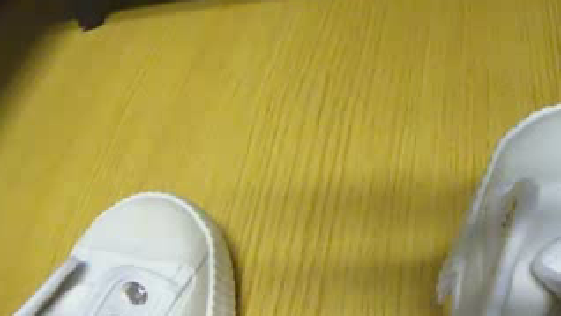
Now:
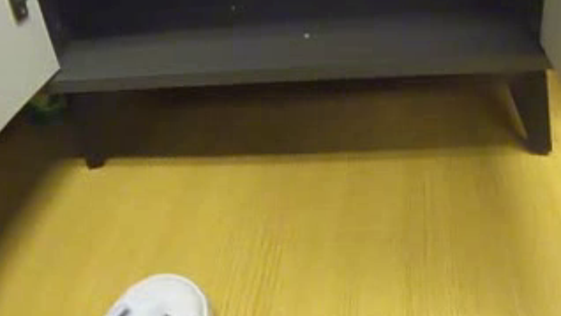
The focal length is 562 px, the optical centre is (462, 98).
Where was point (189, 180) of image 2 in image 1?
[213, 30]
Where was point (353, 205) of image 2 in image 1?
[469, 49]
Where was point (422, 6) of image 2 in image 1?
out of view
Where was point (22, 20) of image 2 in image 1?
out of view
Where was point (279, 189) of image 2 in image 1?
[347, 31]
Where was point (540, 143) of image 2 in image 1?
out of view
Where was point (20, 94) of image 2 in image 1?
out of view
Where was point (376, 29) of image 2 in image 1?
out of view
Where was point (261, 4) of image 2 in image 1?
out of view
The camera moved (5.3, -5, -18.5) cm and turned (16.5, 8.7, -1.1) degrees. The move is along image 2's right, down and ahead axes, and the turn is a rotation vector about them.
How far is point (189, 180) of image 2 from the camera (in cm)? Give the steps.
Same point in image 1: (213, 30)
Lens distortion: too large to triangulate
Estimated depth ≈ 49.6 cm
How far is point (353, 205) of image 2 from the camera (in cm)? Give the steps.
Same point in image 1: (469, 49)
Lens distortion: too large to triangulate
Estimated depth ≈ 47.8 cm
